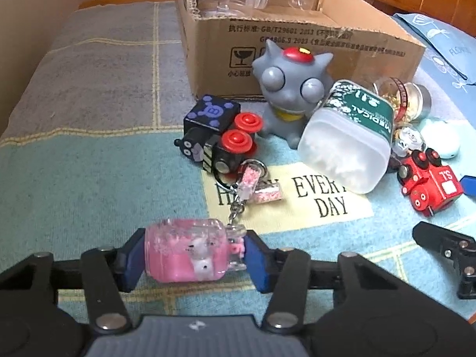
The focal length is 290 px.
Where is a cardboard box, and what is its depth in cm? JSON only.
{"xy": [223, 57], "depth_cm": 21.4}
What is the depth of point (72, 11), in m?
0.531
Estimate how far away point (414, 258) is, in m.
0.156
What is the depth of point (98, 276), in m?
0.081
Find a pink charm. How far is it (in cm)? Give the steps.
Position in the image: (190, 255)
Endpoints: (186, 219), (188, 282)
Apparent span = sqrt((188 - 186)^2 + (282 - 219)^2) = 63 px
Real span: about 2.9 cm
Distance from the camera = focal length * real span / apparent span = 290 * 2.9 / 63 = 13.3 cm
